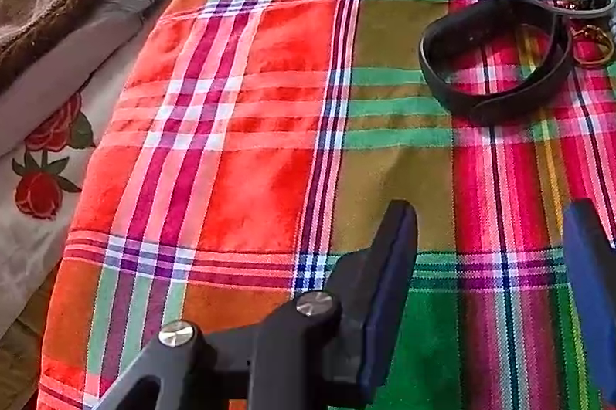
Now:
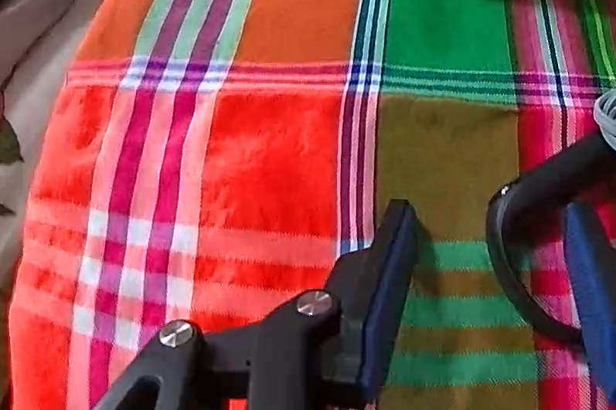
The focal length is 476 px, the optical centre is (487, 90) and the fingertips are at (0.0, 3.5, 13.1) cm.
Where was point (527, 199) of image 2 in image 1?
[443, 28]
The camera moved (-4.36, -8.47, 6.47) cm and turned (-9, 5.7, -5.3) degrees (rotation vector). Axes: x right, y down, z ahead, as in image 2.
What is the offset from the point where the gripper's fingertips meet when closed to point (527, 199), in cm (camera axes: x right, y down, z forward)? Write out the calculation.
In image 1: (443, 28)
Lens distortion: small
Corrected for the turn = (443, 28) rotated by (9, -5.7, 5.3) degrees = (402, -58)
Disparity in y = -58 - 199 = -257 px
Pixels from centre = -58 - 90 = -148 px
Depth = (focal length * move down - pixels from centre * move ahead) / disparity = (476 * (-8.47) - (-148) * 6.47) / (-257) = (-4031.72 - (-957.56)) / (-257) = -3074.16 / (-257) = 12.0 cm
Right of the camera = (x - centre x) * depth / focal length = (527 - 487) * 12.0 / 476 = 1.0 cm
Down from the camera = (y - centre y) * depth / focal length = (199 - 90) * 12.0 / 476 = 2.7 cm
From the fingertips = (right, down, depth) - fingertips = (1.0, 2.7, 12.0) - (0.0, 3.5, 13.1) = (1.0, -0.8, -1.1) cm
Between the fingers? yes
